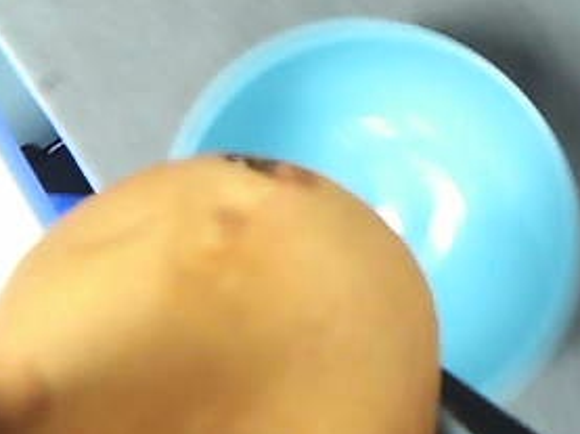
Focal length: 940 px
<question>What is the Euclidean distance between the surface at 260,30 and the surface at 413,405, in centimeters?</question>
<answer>26 cm</answer>
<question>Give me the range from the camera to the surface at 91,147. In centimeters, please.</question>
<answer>36 cm</answer>
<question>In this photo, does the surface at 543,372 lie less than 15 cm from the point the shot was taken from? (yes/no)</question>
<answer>No</answer>
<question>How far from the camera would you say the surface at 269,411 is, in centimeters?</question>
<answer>9 cm</answer>
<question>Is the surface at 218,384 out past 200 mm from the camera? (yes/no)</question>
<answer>No</answer>
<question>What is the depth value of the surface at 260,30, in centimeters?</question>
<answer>34 cm</answer>
